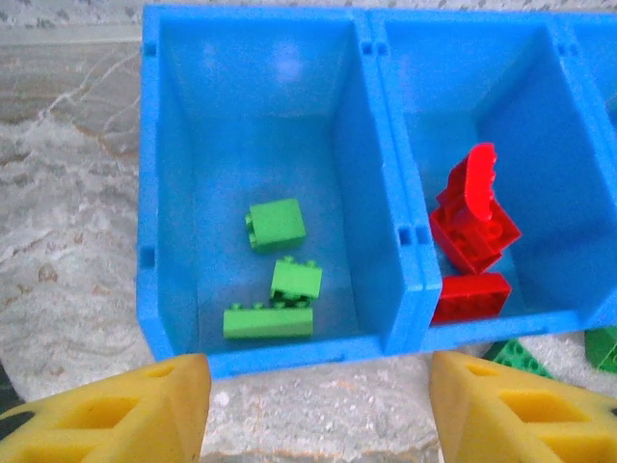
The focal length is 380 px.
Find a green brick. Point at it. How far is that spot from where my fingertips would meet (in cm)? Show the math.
Where the fingertips would meet: at (318, 374), depth: about 9.3 cm
Green brick: at (275, 226), depth: about 29.0 cm
Forward = object depth - fingertip depth = 29.0 - 9.3 = 19.7 cm
Right of the fingertips: about -3.0 cm
Down from the fingertips: about -3.9 cm
Total distance = sqrt(forward^2 + right^2 + down^2) = sqrt(19.7^2 + (-3.0)^2 + (-3.9)^2) = 20.3 cm
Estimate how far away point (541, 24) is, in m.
0.288
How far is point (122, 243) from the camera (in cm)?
30.7
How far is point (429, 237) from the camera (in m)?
0.220
